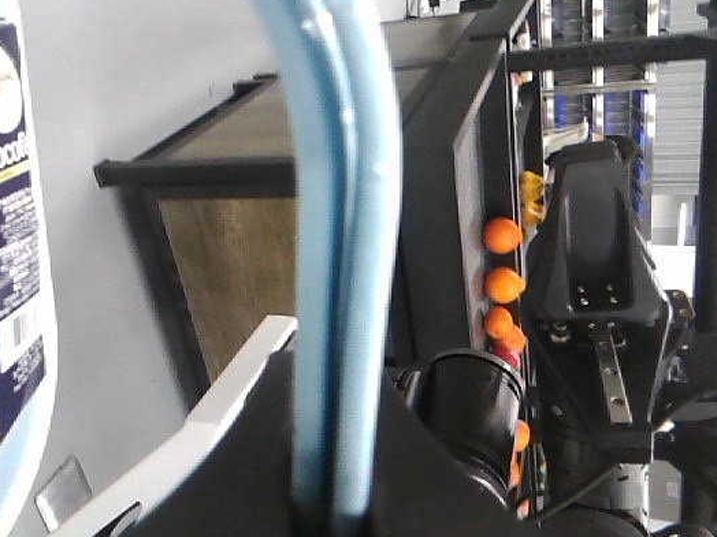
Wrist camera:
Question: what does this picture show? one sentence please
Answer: it's a sideways close-up from a robot's camera, with a light blue curved strip in front of black machine parts, a black-framed structure with brown panels and some round orange items.

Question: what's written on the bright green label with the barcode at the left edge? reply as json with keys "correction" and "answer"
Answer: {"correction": "the label with the barcode is dark blue, not bright green", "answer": "it has pale printing on it, but it's cut off and mostly too small to read"}

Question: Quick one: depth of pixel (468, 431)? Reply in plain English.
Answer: It's roughly 13.5 in from the lens.

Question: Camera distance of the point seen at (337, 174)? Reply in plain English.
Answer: I'd say 3.0 in.

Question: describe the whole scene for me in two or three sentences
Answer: the view is tilted sideways, with a blurry light blue curved strip up close running down the middle and black mechanical parts on the right. behind them is a black-framed structure with brown panels, with a row of round orange items along it. a pale grey surface fills much of the left, where part of an item with a dark printed label and a barcode pokes in.

